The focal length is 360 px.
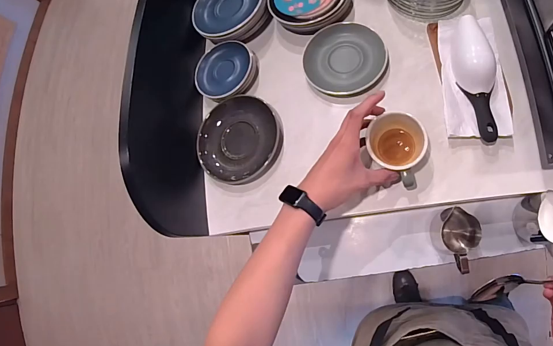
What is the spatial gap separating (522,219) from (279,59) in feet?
1.737

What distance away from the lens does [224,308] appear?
40.0cm

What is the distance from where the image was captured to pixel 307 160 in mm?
589

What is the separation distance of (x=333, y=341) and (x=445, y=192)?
110.2cm

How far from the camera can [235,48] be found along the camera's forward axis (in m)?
0.625

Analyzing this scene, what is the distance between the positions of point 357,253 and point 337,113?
246 millimetres

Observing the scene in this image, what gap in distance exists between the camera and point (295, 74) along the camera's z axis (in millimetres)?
618

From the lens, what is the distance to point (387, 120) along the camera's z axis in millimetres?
518

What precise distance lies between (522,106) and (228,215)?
538mm

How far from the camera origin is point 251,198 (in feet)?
1.990

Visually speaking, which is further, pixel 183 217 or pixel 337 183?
pixel 183 217

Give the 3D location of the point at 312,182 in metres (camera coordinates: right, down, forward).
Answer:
(0.048, 0.013, 0.470)

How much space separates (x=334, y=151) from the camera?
1.496 feet

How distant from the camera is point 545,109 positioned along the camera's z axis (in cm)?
39.4

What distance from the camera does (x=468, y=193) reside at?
1.614 feet

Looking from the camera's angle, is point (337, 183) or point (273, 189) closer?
point (337, 183)

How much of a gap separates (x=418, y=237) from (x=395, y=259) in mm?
57

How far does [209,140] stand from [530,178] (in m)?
0.544

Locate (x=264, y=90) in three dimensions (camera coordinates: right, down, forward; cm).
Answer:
(-2.8, -14.8, 63.2)

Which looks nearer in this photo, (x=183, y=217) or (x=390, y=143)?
(x=390, y=143)

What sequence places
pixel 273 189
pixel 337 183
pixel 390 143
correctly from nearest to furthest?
pixel 337 183 → pixel 390 143 → pixel 273 189

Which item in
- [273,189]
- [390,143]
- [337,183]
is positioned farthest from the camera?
[273,189]

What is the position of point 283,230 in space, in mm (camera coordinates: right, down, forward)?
(9, 70, 435)
